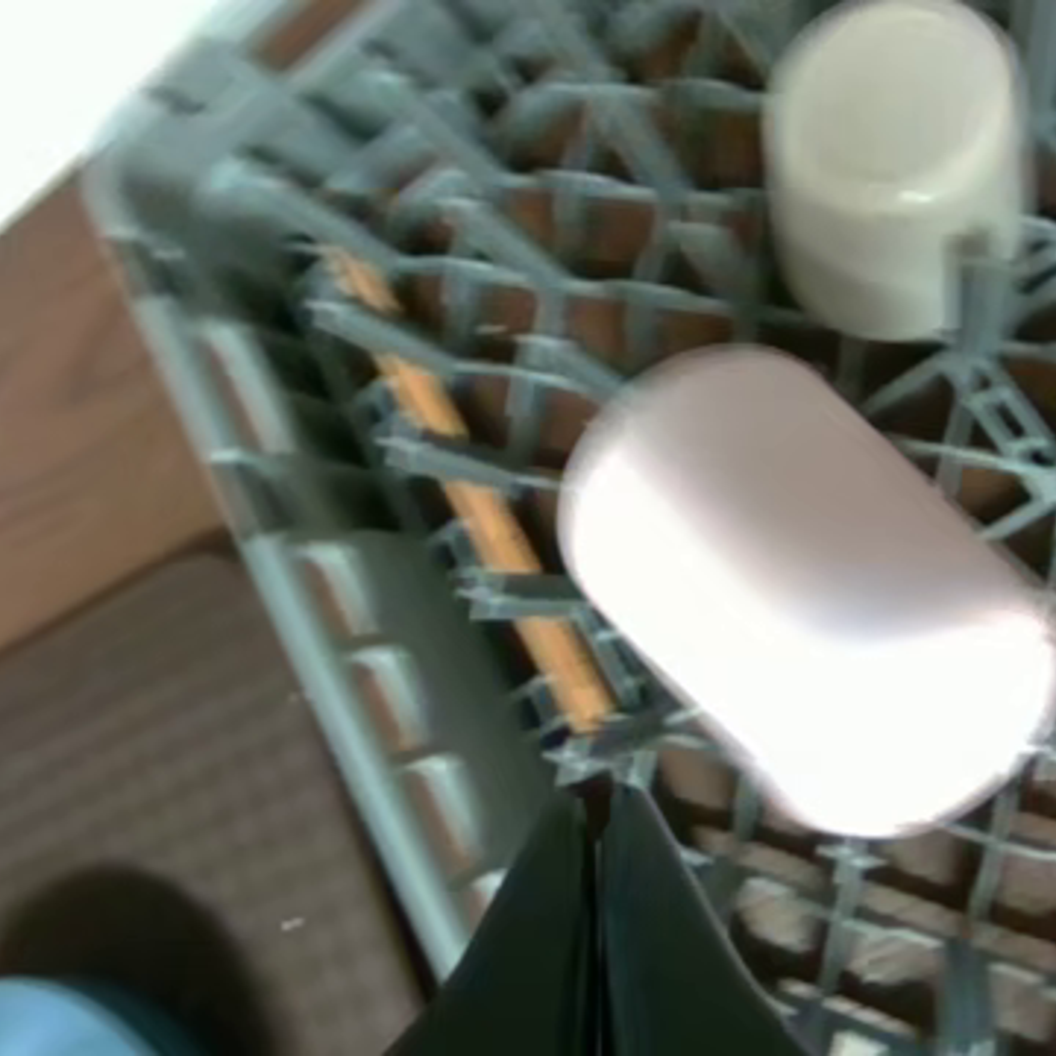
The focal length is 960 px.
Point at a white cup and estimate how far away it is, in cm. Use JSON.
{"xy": [896, 151], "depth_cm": 22.5}
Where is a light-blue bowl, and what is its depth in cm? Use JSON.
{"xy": [10, 1016], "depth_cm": 38.7}
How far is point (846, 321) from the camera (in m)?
0.298
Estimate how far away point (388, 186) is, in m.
0.398
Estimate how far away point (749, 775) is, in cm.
32.9
